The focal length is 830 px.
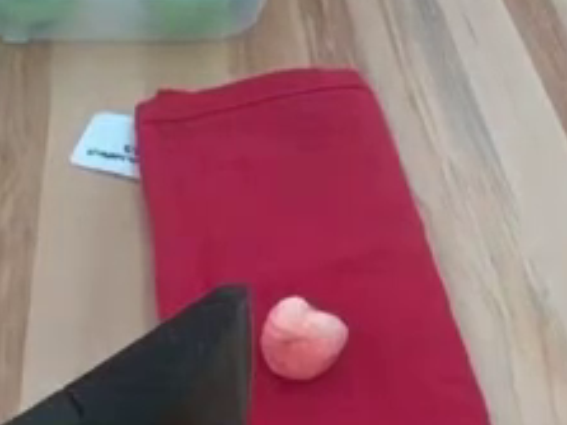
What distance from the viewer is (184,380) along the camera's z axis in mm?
78

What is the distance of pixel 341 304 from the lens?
33.8 centimetres

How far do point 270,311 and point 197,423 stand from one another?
9.21 inches

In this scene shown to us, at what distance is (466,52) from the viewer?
0.466 metres

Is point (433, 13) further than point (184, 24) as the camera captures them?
Yes

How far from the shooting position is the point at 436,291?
1.133 ft

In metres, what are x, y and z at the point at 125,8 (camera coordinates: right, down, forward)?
(-0.078, -0.102, 0.418)

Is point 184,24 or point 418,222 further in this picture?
point 184,24

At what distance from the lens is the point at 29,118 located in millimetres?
400

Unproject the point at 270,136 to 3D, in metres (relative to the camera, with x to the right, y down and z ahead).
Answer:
(-0.005, -0.036, 0.391)

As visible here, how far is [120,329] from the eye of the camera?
13.06 inches

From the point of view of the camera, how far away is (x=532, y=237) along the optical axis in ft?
1.249

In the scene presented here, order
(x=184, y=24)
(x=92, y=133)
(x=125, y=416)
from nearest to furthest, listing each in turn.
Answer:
(x=125, y=416), (x=92, y=133), (x=184, y=24)

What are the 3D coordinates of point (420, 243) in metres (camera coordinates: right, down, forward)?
(0.061, 0.013, 0.360)

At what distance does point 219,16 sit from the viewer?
432 mm

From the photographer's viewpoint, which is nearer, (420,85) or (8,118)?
(8,118)

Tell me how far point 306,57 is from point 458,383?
0.680ft

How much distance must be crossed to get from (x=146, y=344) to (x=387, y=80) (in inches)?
14.71

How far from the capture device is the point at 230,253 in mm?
347

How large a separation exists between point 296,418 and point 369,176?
0.404 ft

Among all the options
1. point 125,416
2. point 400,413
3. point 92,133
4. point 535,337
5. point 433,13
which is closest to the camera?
point 125,416

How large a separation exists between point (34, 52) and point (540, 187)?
266 millimetres

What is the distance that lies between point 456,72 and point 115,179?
19.7 centimetres
